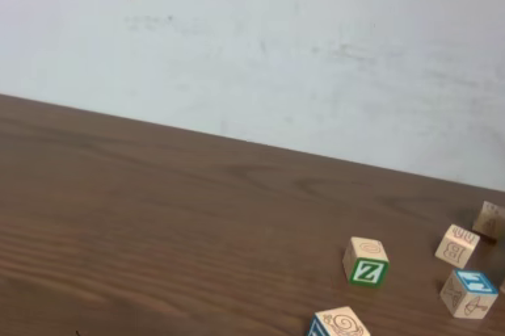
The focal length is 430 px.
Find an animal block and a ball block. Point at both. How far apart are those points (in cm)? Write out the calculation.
Animal block: at (492, 218), depth ≈ 48.6 cm
Ball block: at (458, 244), depth ≈ 42.3 cm
Difference in the image plane ≈ 7.5 cm
Depth difference = 48.6 - 42.3 = 6.3 cm
Total distance = √(difference in the image plane² + depth difference²) = √(7.5² + 6.3²) = 9.8 cm
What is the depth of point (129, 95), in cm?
58.0
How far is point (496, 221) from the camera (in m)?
0.484
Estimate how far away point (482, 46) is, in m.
0.514
